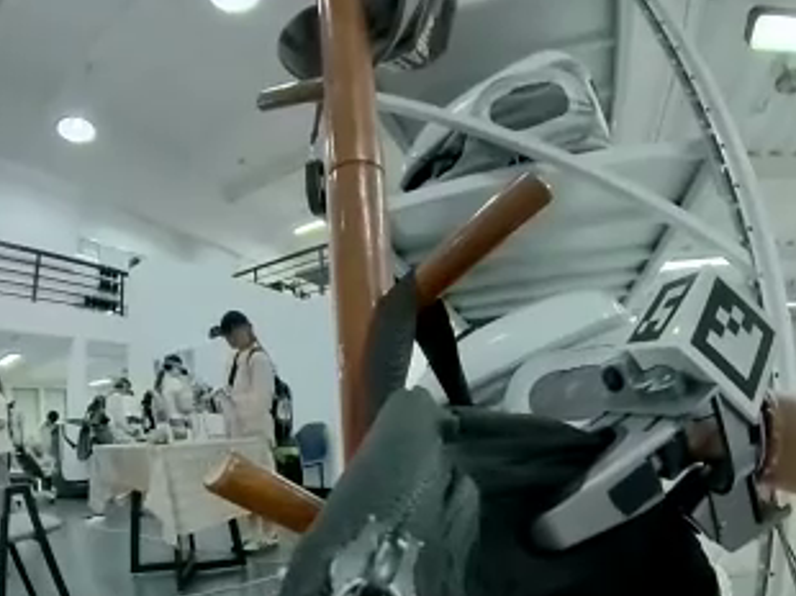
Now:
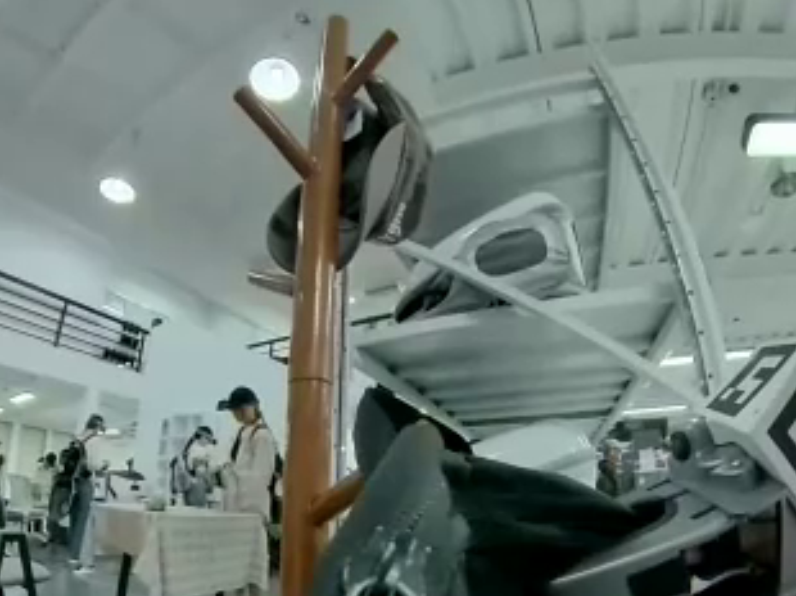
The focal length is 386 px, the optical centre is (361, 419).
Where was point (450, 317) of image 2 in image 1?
[466, 179]
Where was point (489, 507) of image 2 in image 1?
moved
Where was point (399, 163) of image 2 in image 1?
out of view
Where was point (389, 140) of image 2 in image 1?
out of view
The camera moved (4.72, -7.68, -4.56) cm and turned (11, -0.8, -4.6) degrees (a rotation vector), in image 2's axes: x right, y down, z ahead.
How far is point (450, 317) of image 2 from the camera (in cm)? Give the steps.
Same point in image 1: (466, 179)
Lens distortion: too large to triangulate
Depth: about 63.5 cm
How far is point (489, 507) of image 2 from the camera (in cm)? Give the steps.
Same point in image 1: it moved, so can't triangulate
Depth: about 17.8 cm
